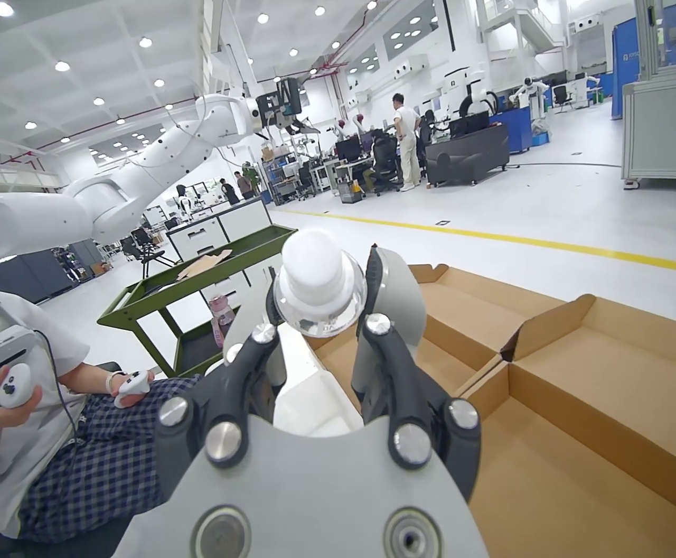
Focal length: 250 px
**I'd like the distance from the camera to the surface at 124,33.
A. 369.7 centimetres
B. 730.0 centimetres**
A

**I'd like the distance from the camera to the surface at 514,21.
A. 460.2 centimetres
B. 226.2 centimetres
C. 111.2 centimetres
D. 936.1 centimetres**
A

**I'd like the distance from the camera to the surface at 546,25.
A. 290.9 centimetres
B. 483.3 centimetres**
B

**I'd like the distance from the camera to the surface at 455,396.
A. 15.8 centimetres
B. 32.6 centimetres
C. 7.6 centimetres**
B

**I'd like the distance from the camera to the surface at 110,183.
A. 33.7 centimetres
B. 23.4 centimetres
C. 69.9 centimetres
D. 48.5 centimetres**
D

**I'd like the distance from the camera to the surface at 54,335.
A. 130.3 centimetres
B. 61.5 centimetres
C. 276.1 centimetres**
B

